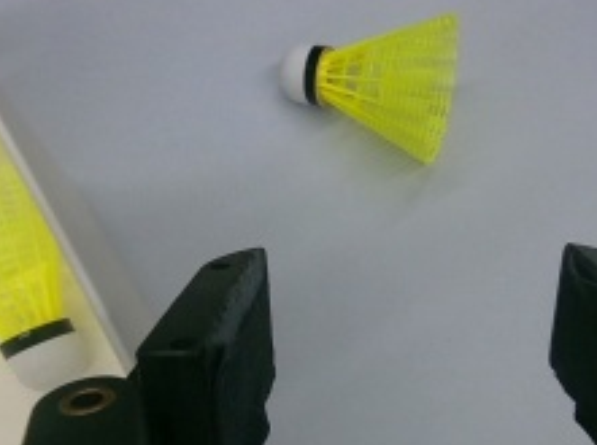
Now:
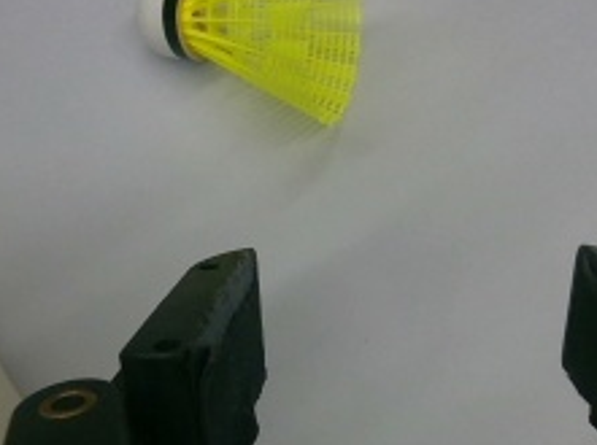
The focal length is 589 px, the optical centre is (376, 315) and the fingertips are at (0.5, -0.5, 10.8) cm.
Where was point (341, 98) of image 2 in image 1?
[435, 142]
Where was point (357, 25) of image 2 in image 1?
[450, 86]
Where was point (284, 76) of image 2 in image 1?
[392, 121]
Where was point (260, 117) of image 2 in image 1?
[368, 154]
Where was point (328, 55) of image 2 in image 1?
[427, 108]
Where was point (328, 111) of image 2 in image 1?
[424, 152]
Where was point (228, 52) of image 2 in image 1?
[353, 102]
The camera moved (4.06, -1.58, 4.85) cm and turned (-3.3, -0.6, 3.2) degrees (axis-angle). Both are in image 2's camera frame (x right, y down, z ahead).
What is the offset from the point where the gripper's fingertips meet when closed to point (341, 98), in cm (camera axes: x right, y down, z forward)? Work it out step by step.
Match in image 1: (435, 142)
Lens distortion: small
Corrected for the turn = (435, 142) rotated by (3.3, 0.6, -3.2) degrees = (432, 101)
Parallax in x = 432 - 341 = 91 px
Pixels from centre = 432 - 376 = 56 px
Depth = (focal length · move right - pixels from centre · move ahead) / parallax = (589 · 4.06 - 56 · 4.85) / 91 = (2391.34 - 271.6) / 91 = 2119.74 / 91 = 23.3 cm
Right of the camera = (x - centre x) · depth / focal length = (341 - 376) · 23.3 / 589 = -1.4 cm
Down from the camera = (y - centre y) · depth / focal length = (98 - 315) · 23.3 / 589 = -8.6 cm
From the fingertips = (right, down, depth) - fingertips = (-1.4, -8.6, 23.3) - (0.5, -0.5, 10.8) = (-1.9, -8.1, 12.5) cm
If I closed now, would that point be between the fingertips? no
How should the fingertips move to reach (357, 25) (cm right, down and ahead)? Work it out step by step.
Match in image 1: (450, 86)
Lens distortion: small
Corrected for the turn = (450, 86) rotated by (3.3, 0.6, -3.2) degrees = (444, 42)
Parallax in x = 444 - 357 = 87 px
Pixels from centre = 444 - 376 = 68 px
Depth = (focal length · move right - pixels from centre · move ahead) / parallax = (589 · 4.06 - 68 · 4.85) / 87 = (2391.34 - 329.8) / 87 = 2061.54 / 87 = 23.7 cm
Right of the camera = (x - centre x) · depth / focal length = (357 - 376) · 23.7 / 589 = -0.8 cm
Down from the camera = (y - centre y) · depth / focal length = (25 - 315) · 23.7 / 589 = -11.7 cm
From the fingertips = (right, down, depth) - fingertips = (-0.8, -11.7, 23.7) - (0.5, -0.5, 10.8) = (-1.3, -11.2, 12.9) cm
If I closed now, would that point be between the fingertips? no
